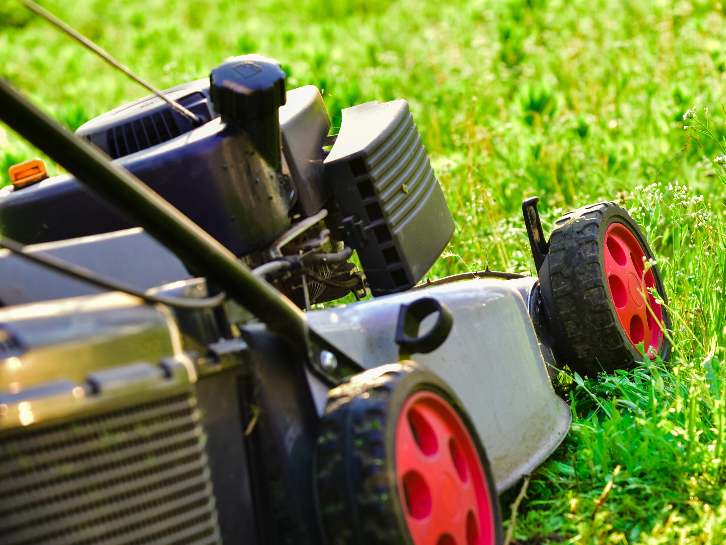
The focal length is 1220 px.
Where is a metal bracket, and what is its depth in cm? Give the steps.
Pixel: (534, 231)
Endpoints: (529, 198), (538, 271)
Size in pixels = sqrt((538 - 529)**2 + (271 - 198)**2) = 74 px
Actual size ~ 8.3 cm
Distance from the camera = focal length * actual size / size in pixels = 1220 * 8.3 / 74 = 136.8 cm
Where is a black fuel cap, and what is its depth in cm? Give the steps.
Pixel: (247, 87)
Endpoints: (210, 93), (284, 81)
Size in pixels = sqrt((284 - 210)**2 + (93 - 81)**2) = 75 px
Actual size ~ 7.0 cm
Distance from the camera = focal length * actual size / size in pixels = 1220 * 7.0 / 75 = 113.9 cm
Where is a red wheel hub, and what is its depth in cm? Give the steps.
Pixel: (633, 289)
Endpoints: (614, 223), (652, 358)
Size in pixels = sqrt((652 - 614)**2 + (358 - 223)**2) = 140 px
Actual size ~ 15.8 cm
Distance from the camera = focal length * actual size / size in pixels = 1220 * 15.8 / 140 = 137.7 cm
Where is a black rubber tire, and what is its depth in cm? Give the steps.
Pixel: (589, 292)
Endpoints: (581, 207), (597, 373)
Size in pixels = sqrt((597 - 581)**2 + (373 - 207)**2) = 167 px
Actual size ~ 17.8 cm
Distance from the camera = focal length * actual size / size in pixels = 1220 * 17.8 / 167 = 130.0 cm
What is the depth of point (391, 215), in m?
1.254
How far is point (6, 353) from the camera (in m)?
0.859
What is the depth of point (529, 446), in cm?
119.3
